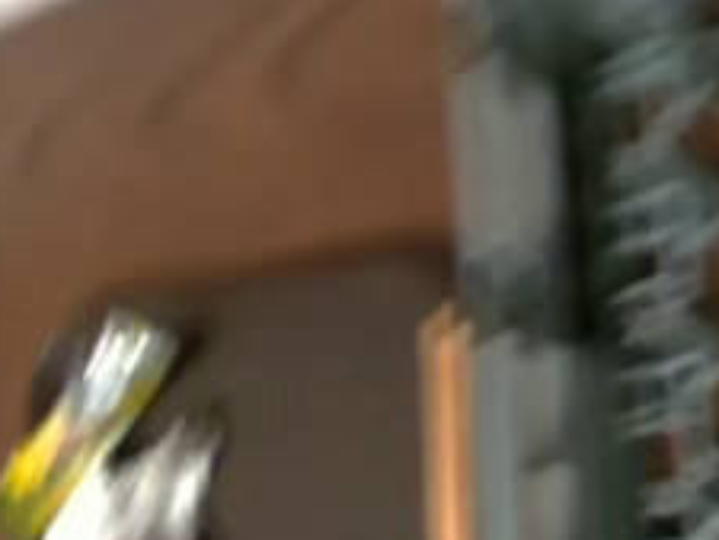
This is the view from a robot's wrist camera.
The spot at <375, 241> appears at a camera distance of 49.5cm.
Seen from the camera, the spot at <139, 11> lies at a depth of 63.2cm.
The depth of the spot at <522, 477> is 33.2cm.
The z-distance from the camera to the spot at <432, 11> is 49.7cm.
